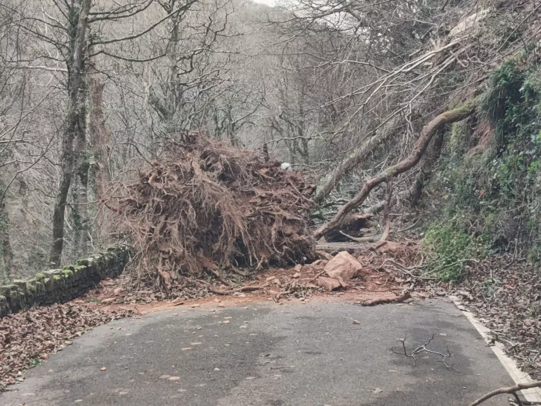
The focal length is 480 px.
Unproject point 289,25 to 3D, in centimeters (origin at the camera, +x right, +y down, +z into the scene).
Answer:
(84, -773, 2084)

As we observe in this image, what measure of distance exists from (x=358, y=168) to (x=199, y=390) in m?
11.8

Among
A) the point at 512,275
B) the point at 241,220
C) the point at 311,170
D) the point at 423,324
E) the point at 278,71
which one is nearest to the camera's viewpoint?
the point at 423,324

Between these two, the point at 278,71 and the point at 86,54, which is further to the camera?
the point at 278,71

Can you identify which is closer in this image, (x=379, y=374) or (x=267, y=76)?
(x=379, y=374)

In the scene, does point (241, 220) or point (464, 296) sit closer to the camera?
point (464, 296)

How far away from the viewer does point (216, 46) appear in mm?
23203

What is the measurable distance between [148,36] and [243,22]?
4698mm

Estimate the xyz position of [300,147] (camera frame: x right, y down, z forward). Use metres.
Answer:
(1.80, -3.33, 28.91)

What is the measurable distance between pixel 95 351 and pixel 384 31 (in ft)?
45.0

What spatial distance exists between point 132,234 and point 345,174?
779 cm

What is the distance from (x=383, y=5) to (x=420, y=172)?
629 cm

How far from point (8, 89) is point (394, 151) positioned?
38.9ft

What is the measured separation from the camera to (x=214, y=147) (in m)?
11.1

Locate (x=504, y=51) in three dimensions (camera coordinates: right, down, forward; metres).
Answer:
(5.55, -3.58, 11.35)

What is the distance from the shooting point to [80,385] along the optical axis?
502 centimetres

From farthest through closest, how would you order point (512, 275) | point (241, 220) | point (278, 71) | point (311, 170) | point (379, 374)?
point (278, 71) → point (311, 170) → point (241, 220) → point (512, 275) → point (379, 374)

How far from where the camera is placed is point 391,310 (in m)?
7.88

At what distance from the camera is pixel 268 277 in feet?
33.3

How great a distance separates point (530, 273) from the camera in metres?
8.36

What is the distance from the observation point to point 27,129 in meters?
12.9

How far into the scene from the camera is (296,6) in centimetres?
1923

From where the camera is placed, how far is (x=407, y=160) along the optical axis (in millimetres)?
12633
